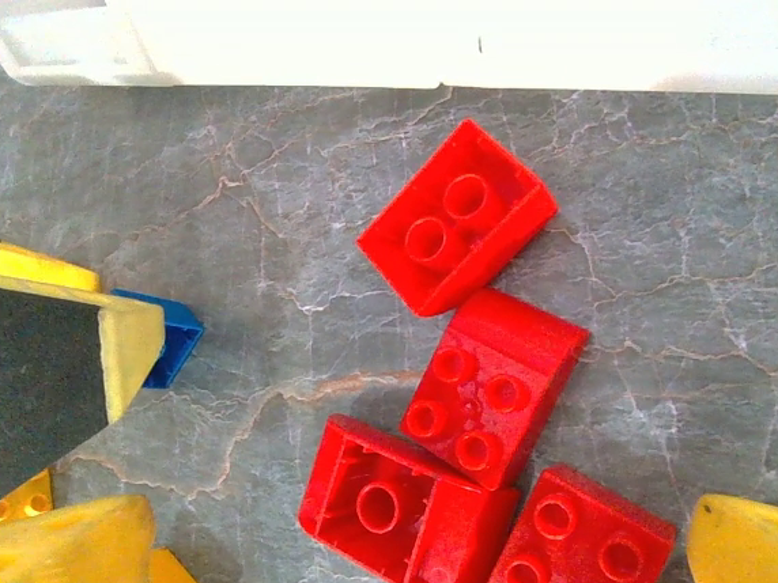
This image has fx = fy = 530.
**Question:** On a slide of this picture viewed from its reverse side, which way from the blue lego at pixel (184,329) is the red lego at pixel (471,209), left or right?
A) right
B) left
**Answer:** B) left

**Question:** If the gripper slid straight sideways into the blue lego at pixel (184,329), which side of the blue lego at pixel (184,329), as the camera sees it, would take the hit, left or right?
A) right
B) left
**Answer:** A) right

